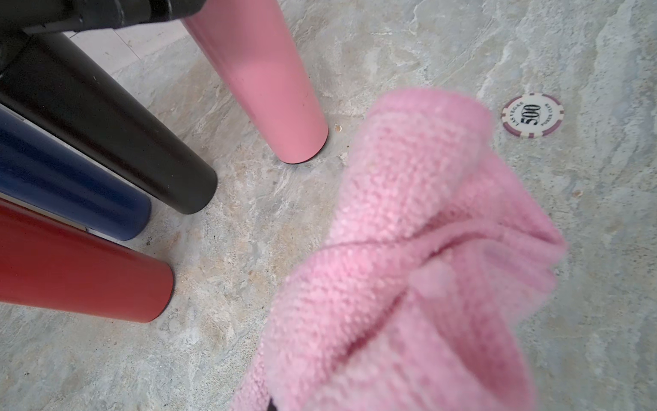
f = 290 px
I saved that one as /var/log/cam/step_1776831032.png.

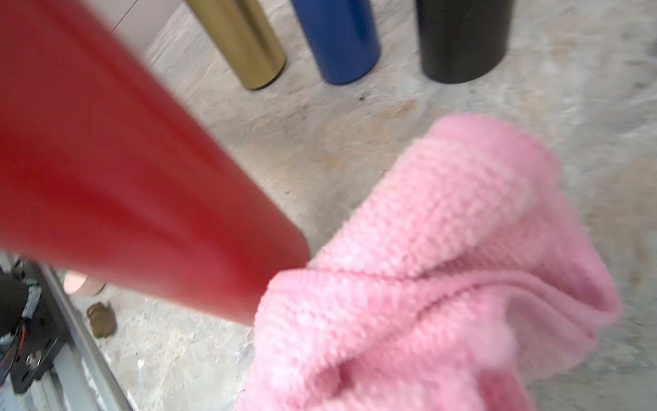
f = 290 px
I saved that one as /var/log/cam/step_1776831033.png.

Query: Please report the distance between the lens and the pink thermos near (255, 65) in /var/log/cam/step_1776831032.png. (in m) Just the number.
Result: 0.211
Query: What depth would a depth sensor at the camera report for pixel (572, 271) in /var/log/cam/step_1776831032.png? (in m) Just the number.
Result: 0.207
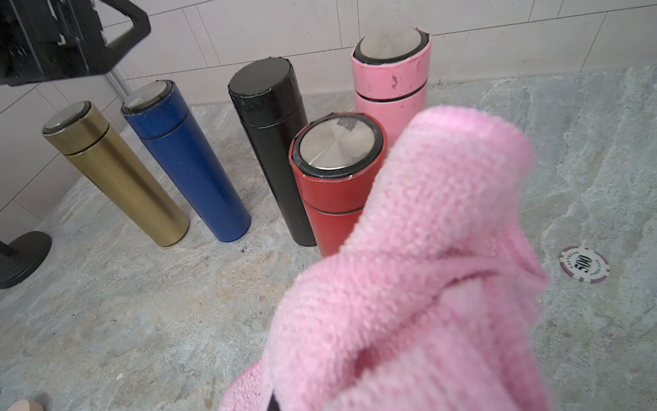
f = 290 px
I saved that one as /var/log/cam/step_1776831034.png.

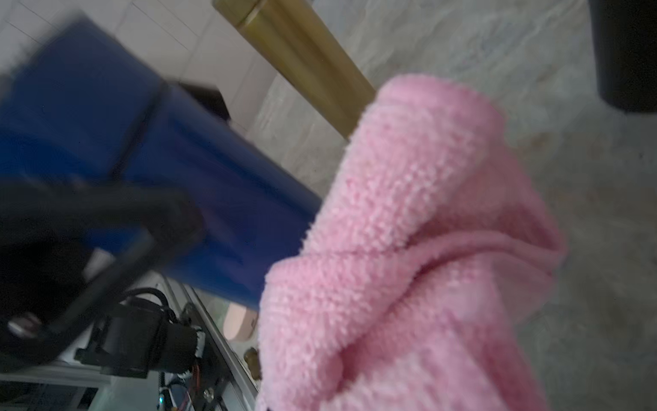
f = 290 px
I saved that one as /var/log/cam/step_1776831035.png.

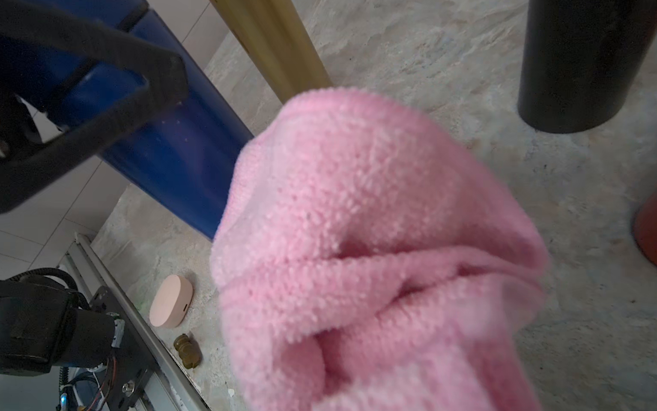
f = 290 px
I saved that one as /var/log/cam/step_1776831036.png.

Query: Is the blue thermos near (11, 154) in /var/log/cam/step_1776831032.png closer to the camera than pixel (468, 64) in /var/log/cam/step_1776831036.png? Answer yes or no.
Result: yes
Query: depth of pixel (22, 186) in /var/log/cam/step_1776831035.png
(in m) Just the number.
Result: 0.065
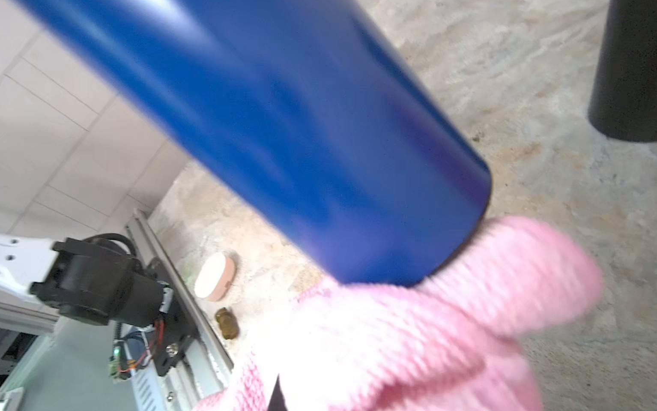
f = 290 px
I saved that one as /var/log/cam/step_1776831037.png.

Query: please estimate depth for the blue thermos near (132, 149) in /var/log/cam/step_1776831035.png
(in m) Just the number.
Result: 0.082
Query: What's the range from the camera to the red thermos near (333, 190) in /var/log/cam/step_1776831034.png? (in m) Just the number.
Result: 0.179
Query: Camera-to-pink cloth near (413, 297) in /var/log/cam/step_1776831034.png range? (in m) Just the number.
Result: 0.063
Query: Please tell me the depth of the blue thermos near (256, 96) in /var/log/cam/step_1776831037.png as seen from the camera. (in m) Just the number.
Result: 0.058
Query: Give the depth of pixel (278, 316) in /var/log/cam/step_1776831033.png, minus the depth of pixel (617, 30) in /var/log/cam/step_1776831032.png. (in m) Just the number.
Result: -0.207
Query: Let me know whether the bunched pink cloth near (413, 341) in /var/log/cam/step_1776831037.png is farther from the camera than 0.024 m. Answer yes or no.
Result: yes
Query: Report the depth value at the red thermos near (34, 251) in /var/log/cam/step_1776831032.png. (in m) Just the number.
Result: 0.185
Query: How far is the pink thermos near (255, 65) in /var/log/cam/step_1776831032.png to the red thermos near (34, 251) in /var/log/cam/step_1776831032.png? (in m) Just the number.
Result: 0.204
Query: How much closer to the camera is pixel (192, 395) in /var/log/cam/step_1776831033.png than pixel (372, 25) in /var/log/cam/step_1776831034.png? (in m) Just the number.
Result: 0.345
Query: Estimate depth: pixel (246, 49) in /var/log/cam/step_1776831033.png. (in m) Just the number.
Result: 0.311
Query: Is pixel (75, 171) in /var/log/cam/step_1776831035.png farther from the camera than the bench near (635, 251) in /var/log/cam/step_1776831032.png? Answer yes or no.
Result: no
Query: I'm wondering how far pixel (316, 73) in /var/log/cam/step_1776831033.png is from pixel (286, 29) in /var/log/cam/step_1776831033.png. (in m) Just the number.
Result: 0.115
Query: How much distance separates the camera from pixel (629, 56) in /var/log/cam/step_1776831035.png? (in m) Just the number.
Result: 0.193
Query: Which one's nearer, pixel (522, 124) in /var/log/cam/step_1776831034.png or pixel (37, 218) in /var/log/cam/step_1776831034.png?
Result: pixel (522, 124) in /var/log/cam/step_1776831034.png
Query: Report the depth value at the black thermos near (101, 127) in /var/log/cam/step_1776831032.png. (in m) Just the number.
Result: 0.223
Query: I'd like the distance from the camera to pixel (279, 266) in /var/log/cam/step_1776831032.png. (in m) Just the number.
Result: 0.270
